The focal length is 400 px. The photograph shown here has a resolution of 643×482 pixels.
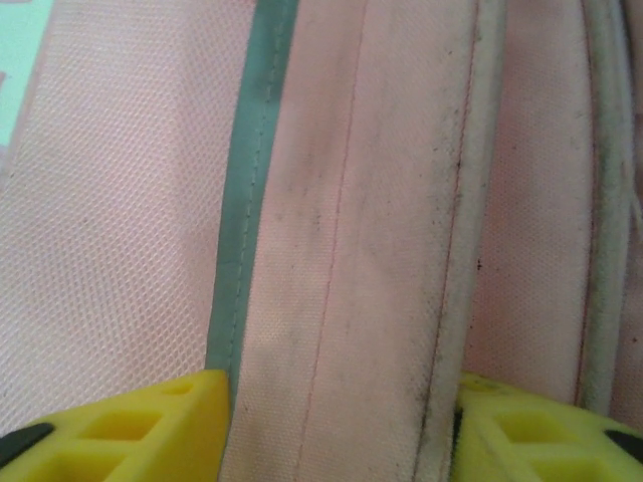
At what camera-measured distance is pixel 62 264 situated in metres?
0.106

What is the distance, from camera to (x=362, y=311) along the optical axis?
0.083 m

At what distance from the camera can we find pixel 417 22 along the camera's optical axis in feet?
0.285

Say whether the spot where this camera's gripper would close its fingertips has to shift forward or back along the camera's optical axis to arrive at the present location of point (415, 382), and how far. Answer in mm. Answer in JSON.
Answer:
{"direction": "back", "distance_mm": 20}

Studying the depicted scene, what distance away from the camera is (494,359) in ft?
0.318

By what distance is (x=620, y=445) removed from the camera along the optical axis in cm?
5.9

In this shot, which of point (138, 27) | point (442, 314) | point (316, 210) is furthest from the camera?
point (138, 27)

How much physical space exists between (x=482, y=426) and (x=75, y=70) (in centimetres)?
13.8

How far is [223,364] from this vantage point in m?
0.096

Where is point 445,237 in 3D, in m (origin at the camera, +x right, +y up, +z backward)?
(0.024, 0.001, -0.074)

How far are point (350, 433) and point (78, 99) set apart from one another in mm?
116

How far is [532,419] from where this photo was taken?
7.0cm

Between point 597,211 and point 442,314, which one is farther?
point 597,211

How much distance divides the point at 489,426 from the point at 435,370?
12 millimetres

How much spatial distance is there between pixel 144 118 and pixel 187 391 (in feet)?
0.248

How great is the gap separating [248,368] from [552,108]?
0.106 m

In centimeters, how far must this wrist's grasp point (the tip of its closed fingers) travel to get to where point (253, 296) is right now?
2.7

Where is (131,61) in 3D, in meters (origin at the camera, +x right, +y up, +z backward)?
(-0.054, 0.053, -0.115)

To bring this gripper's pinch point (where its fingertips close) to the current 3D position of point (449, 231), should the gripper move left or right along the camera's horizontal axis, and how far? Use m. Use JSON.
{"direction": "right", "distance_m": 0.024}

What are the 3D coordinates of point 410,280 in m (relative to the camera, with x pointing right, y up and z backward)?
(0.018, -0.008, -0.078)

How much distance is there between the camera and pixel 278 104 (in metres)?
0.104

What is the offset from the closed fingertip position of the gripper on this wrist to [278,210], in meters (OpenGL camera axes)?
(-0.011, 0.043, -0.005)

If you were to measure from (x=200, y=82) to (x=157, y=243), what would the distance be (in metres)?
0.047

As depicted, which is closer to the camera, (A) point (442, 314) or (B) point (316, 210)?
(A) point (442, 314)

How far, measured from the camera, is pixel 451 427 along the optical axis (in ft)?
0.239

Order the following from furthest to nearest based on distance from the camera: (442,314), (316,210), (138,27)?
(138,27) > (316,210) > (442,314)

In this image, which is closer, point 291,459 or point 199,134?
point 291,459
